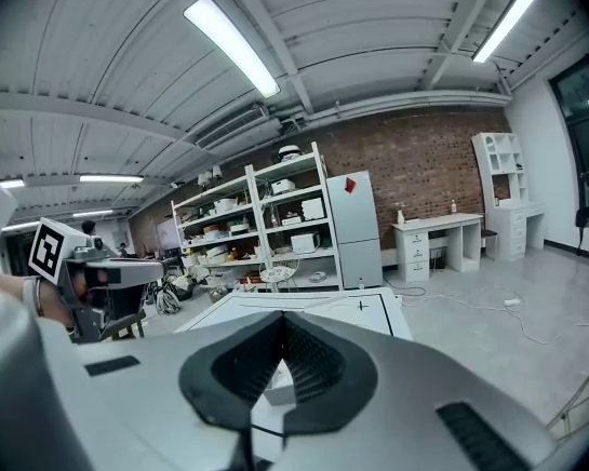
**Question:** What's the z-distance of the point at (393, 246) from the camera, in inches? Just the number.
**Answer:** 95

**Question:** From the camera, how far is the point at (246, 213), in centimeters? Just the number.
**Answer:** 300

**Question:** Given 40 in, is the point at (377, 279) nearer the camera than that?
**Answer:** nope

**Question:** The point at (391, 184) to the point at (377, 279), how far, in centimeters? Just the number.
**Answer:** 145

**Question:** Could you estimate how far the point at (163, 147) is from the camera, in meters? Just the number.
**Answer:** 2.22

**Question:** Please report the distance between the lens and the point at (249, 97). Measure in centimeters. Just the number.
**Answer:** 166

